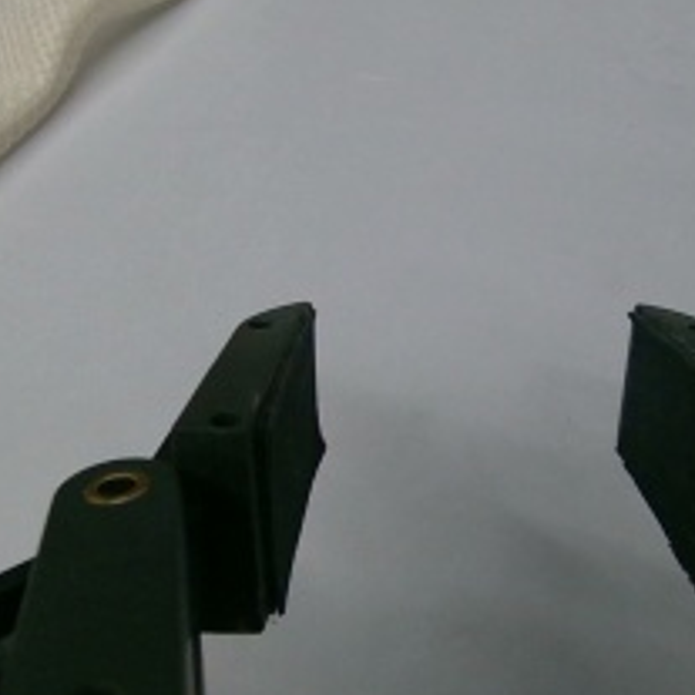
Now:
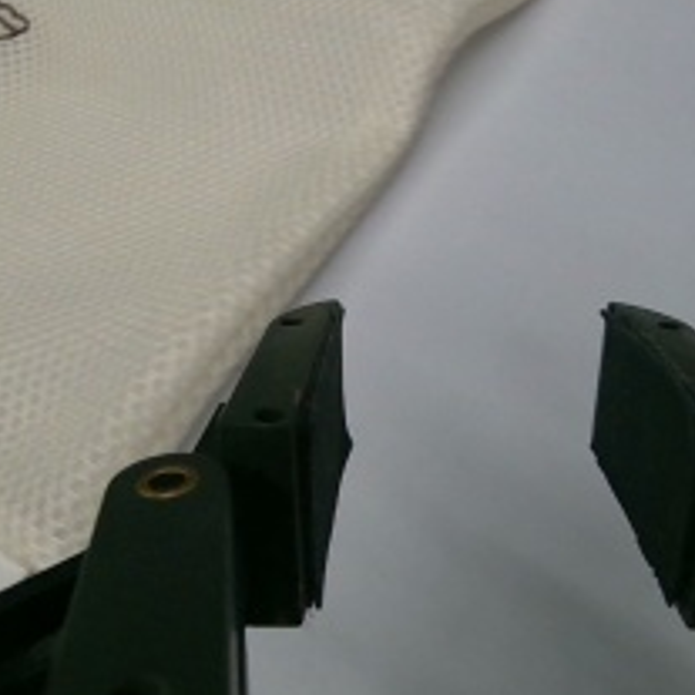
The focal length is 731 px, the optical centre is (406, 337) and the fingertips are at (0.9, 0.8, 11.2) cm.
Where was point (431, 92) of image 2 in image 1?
[74, 57]
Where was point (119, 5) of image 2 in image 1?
out of view
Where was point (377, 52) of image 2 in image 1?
[21, 21]
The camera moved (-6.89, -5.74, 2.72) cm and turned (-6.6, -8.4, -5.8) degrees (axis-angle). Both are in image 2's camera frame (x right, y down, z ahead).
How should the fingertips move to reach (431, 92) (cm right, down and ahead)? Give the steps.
In image 1: (74, 57)
Lens distortion: small
With the camera's turn undone = (74, 57) rotated by (6.6, 8.4, 5.8) degrees = (216, -54)
Parallax in x = 216 − 431 = -215 px
Pixels from centre = 216 − 406 = -190 px
Depth = (focal length × move right − pixels from centre × move ahead) ÷ parallax = (731 × (-6.89) − (-190) × 2.72) ÷ (-215) = (-5036.59 − (-516.8)) ÷ (-215) = -4519.79 ÷ (-215) = 21.0 cm
Right of the camera = (x − centre x) × depth ÷ focal length = (431 − 406) × 21.0 ÷ 731 = 0.7 cm
Down from the camera = (y − centre y) × depth ÷ focal length = (92 − 337) × 21.0 ÷ 731 = -7.0 cm
Offset = (right, down, depth) − fingertips = (0.7, -7.0, 21.0) − (0.9, 0.8, 11.2) = (-0.2, -7.8, 9.8) cm
If I closed now, would that point be between the fingertips? no
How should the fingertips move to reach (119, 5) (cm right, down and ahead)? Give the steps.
In image 1: out of view, so can't triangulate
Depth by eye ≈ 25.0 cm
Right of the camera ≈ -9.9 cm
Down from the camera ≈ -11.5 cm
Offset = (right, down, depth) − fingertips = (-9.9, -11.5, 25.0) − (0.9, 0.8, 11.2) = (-10.8, -12.3, 13.8) cm
If I closed now, would that point be between the fingertips? no
